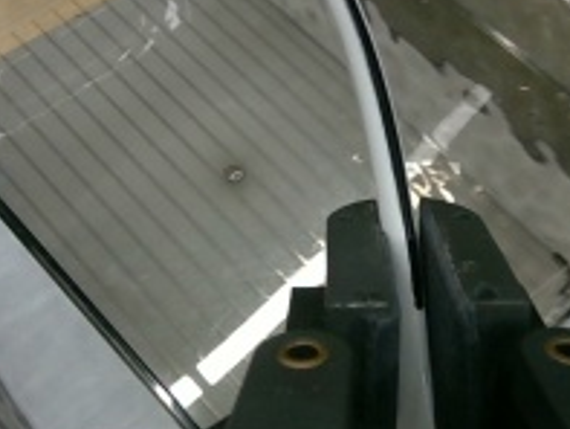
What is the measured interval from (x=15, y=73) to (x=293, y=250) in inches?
5.57

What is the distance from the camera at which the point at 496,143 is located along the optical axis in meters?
0.27

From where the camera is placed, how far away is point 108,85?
27.6 centimetres

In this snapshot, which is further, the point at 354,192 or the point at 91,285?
the point at 354,192

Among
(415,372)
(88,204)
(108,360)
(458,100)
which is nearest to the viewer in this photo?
(415,372)

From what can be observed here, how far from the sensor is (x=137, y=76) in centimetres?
27.9

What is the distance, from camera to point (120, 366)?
229mm

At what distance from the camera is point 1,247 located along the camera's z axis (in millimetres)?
246

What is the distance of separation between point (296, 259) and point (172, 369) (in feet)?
0.20

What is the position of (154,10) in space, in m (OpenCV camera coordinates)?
(-0.059, -0.094, 0.295)

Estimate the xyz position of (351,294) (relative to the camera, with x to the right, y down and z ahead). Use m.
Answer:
(0.009, 0.010, 0.081)

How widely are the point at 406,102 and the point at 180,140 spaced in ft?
0.33

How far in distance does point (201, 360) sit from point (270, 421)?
0.564ft

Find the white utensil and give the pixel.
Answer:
(371,137)

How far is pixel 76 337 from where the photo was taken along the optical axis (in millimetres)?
233

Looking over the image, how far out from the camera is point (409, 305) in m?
0.09

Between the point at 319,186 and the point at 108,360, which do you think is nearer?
the point at 108,360

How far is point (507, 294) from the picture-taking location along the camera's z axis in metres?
0.07
